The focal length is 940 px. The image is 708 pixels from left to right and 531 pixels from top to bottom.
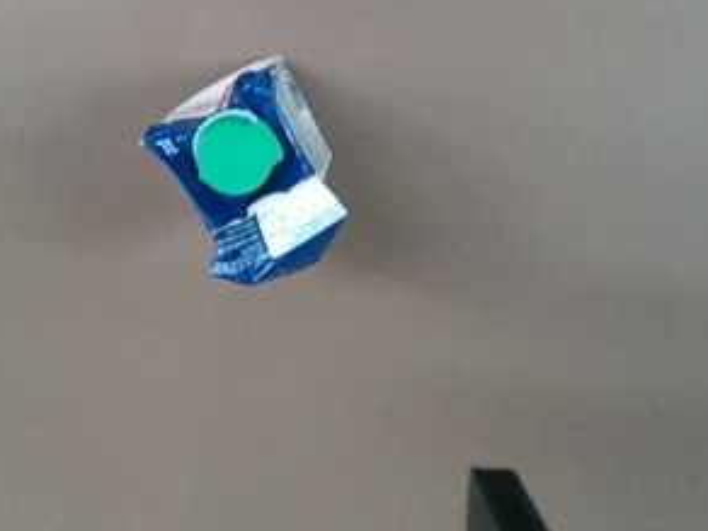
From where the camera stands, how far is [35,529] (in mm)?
624

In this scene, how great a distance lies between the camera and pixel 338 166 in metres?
0.575

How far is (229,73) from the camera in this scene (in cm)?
55.4

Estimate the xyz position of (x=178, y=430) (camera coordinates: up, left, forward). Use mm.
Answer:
(-105, 114, 612)

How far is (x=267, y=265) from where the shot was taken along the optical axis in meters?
0.389

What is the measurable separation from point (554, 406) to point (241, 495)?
0.680ft

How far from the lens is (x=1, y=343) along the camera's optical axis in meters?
0.593

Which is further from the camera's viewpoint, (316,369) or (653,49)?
(316,369)

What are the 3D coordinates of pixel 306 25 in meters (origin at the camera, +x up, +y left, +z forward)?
(0.144, 0.028, 0.553)

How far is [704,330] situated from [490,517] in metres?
0.511

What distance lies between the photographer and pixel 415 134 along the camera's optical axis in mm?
572

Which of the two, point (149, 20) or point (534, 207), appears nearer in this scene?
point (149, 20)

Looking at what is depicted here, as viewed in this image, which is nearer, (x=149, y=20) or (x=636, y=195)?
(x=149, y=20)

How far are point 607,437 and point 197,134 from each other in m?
0.367

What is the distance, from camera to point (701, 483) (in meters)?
0.634

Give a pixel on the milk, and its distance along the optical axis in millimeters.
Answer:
(250,173), 380 millimeters

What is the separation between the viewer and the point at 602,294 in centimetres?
60.2
